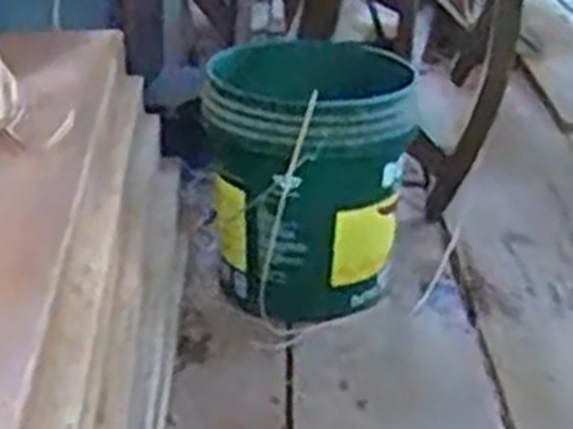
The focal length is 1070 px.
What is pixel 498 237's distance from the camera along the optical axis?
1729 millimetres

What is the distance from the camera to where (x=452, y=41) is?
91.38 inches

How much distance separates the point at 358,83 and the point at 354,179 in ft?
0.452

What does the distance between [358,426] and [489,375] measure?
0.229 meters

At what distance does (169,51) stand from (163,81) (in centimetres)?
5.1

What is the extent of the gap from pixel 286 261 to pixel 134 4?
19.88 inches

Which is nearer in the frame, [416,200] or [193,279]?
[193,279]

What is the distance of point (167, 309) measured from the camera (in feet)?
4.519

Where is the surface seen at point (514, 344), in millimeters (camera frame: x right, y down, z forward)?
(317, 180, 1485)

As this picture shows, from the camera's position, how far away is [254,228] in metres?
1.428

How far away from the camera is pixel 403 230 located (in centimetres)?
170.1

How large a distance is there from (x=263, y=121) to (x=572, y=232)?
2.326 ft

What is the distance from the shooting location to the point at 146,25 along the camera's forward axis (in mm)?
1657

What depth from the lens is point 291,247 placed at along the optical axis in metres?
1.458

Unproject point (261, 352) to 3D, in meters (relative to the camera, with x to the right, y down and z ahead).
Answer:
(-0.032, 0.181, 1.409)

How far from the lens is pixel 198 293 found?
1571 millimetres

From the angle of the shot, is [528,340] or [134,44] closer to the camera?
[528,340]

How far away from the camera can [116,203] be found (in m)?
1.307

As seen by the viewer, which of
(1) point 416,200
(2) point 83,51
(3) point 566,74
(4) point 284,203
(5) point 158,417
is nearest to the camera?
(5) point 158,417

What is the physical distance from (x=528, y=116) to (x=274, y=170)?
1160mm

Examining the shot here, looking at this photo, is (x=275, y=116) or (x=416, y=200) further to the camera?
(x=416, y=200)

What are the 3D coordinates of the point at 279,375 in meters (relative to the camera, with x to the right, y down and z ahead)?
(-0.009, 0.205, 1.367)

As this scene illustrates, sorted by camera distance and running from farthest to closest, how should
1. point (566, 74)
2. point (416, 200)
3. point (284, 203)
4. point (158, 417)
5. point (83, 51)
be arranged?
point (566, 74) > point (416, 200) > point (83, 51) > point (284, 203) > point (158, 417)
